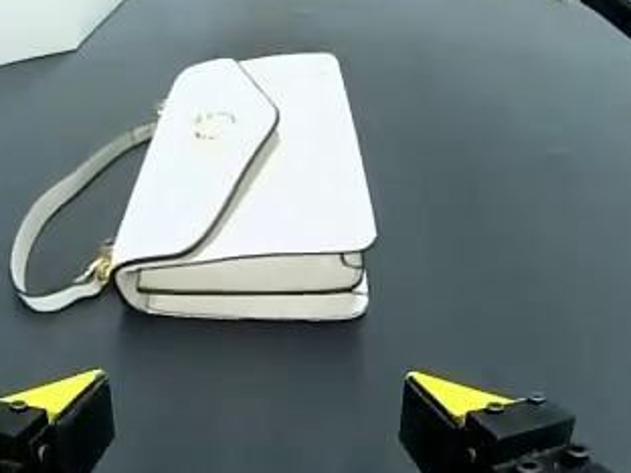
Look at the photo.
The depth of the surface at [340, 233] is 8 in.
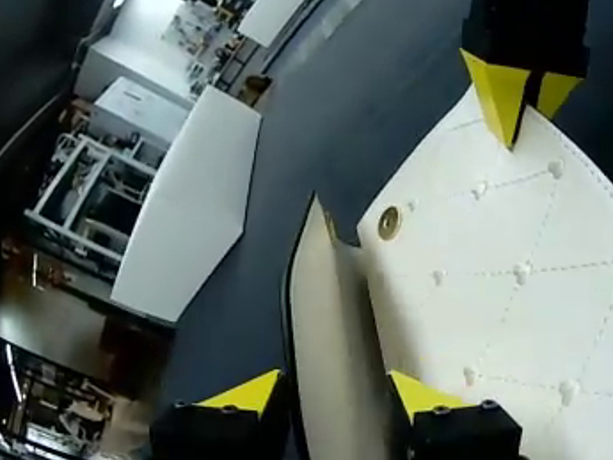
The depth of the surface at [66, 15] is 149 in.
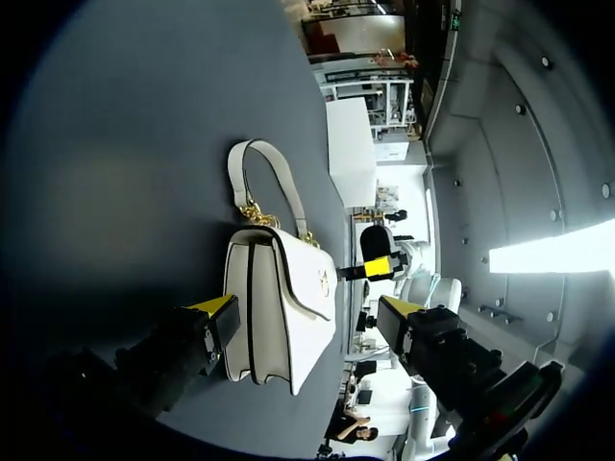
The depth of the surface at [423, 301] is 16 in.
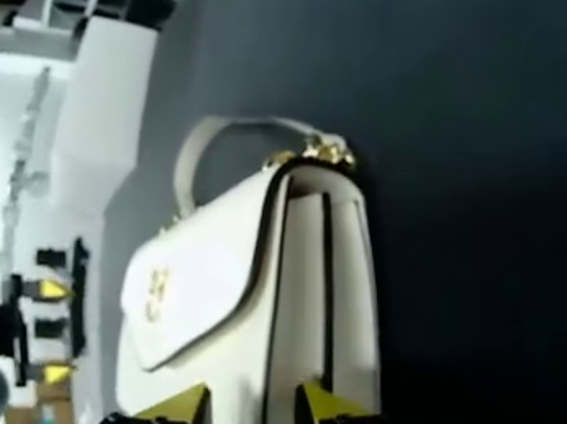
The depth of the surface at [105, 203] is 28 in.
